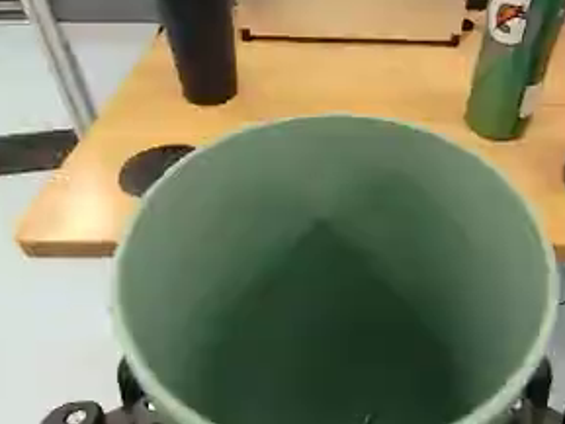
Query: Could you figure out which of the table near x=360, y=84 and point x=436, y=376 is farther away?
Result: the table near x=360, y=84
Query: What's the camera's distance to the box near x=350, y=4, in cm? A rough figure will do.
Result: 69 centimeters
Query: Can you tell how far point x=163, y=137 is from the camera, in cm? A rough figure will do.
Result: 55 centimeters
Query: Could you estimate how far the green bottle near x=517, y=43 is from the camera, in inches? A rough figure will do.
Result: 17 inches
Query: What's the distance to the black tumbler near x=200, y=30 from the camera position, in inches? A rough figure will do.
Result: 21 inches
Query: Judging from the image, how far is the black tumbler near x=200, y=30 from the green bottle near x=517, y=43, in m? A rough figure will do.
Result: 0.34 meters
